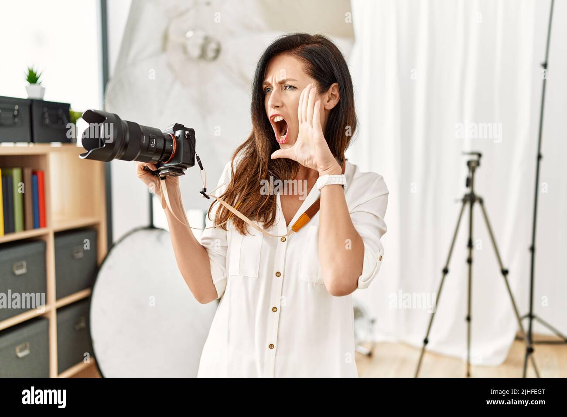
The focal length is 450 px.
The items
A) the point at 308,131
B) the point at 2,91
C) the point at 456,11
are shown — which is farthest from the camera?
the point at 456,11

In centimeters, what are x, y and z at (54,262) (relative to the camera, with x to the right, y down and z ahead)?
(-91, 22, 180)

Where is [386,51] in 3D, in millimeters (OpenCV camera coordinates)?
(512, -778, 2246)

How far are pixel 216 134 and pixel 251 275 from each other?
3.18ft

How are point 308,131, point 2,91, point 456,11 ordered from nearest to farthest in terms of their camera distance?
point 308,131, point 2,91, point 456,11

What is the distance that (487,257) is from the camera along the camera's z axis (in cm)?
230

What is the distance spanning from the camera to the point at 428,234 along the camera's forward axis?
2320 millimetres

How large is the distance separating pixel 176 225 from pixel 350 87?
53 centimetres

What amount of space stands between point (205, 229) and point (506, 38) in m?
1.83

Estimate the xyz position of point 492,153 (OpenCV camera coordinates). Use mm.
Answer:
(1034, -271, 2238)

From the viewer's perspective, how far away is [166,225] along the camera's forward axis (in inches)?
89.2

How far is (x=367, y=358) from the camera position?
2.27 meters

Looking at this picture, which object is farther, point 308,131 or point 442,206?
point 442,206

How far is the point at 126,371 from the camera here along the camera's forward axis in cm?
194

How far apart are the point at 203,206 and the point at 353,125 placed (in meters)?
0.97

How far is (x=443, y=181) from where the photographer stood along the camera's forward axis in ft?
7.51

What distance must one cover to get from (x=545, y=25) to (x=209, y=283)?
7.02ft

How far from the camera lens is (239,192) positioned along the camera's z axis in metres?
1.09

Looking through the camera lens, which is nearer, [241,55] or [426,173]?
[241,55]

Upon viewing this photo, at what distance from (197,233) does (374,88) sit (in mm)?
1129

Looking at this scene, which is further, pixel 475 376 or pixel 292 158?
pixel 475 376

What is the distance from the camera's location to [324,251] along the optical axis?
0.92 meters

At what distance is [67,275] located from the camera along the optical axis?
1.88 m
